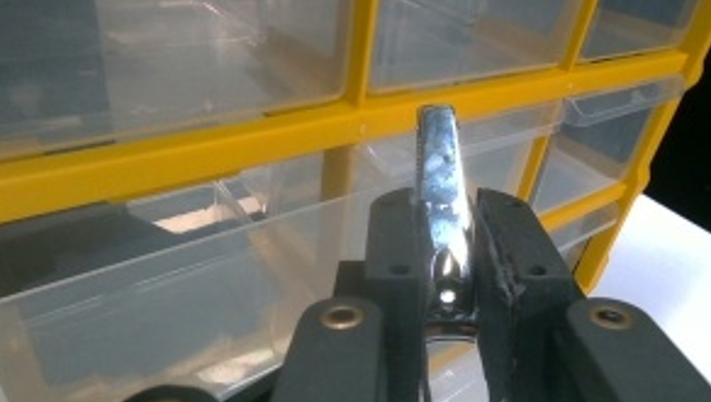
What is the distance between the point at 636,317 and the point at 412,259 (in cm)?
3.3

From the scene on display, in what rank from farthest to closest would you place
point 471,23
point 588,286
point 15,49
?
point 588,286, point 471,23, point 15,49

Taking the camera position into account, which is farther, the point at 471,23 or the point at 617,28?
the point at 617,28

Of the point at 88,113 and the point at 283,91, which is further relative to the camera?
the point at 283,91

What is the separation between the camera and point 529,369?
0.077 meters

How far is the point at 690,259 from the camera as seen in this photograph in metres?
0.497

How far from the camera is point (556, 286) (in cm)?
7.5

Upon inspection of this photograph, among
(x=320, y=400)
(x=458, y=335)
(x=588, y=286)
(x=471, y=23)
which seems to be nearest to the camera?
(x=320, y=400)

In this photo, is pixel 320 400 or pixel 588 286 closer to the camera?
pixel 320 400

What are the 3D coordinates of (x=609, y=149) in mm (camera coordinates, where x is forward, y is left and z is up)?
(328, -164, 33)

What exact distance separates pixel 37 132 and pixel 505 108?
0.554 feet

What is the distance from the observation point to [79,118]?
13.4 centimetres

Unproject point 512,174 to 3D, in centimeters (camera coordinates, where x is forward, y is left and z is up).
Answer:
(26.6, -8.1, 1.4)

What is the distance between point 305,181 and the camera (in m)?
0.206

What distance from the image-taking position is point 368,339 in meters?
0.068

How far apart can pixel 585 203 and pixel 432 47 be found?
0.659 feet

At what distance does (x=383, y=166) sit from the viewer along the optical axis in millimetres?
188

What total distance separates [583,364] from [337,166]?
5.35 inches

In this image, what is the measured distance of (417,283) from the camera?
0.079 metres

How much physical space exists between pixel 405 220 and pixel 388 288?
1.8 cm

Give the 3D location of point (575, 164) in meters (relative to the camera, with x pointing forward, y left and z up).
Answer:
(0.308, -0.133, 0.022)

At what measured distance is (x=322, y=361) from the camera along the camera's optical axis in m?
0.064
